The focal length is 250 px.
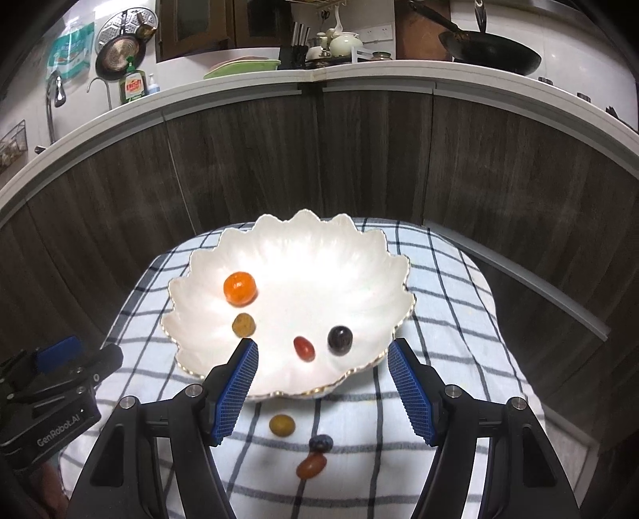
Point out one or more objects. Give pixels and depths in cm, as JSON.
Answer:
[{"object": "white scalloped bowl", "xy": [320, 255], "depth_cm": 36.1}, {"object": "small yellow fruit", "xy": [282, 424], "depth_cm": 18.5}, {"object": "dark fruit", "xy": [340, 339], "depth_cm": 24.3}, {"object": "yellow-brown fruit", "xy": [243, 324], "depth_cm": 26.7}, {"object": "red-orange fruit", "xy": [311, 466], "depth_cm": 15.7}, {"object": "blue-black fruit", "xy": [320, 443], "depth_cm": 17.3}]

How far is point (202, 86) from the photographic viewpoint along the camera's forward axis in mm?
384

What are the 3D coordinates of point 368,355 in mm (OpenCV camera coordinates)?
(41, 73, 213)

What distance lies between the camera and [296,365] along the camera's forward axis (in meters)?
0.245

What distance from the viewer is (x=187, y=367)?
180mm

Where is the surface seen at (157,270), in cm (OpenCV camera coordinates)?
(-31.1, -0.8, 38.6)

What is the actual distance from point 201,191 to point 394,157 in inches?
19.43

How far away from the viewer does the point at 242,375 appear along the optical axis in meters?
0.092

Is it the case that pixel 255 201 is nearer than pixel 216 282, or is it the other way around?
pixel 216 282

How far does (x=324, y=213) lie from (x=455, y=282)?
63.1 centimetres

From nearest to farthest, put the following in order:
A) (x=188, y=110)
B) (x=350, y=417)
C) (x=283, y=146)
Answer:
(x=350, y=417) → (x=188, y=110) → (x=283, y=146)

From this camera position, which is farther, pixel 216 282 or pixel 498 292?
pixel 498 292

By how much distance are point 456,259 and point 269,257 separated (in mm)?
300

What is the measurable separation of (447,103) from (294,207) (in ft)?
1.832

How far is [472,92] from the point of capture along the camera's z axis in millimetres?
308

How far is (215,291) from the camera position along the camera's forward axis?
0.317 metres

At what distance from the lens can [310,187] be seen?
788 millimetres

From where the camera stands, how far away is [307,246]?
36.6cm
